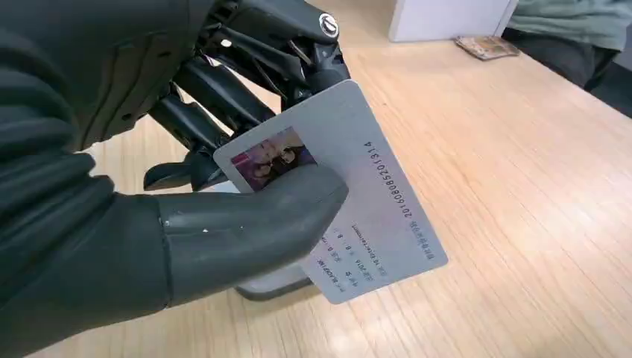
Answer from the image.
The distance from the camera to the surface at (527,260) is 22.0 cm.
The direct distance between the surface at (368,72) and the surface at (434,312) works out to 27.4 cm.
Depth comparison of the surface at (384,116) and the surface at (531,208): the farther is the surface at (384,116).
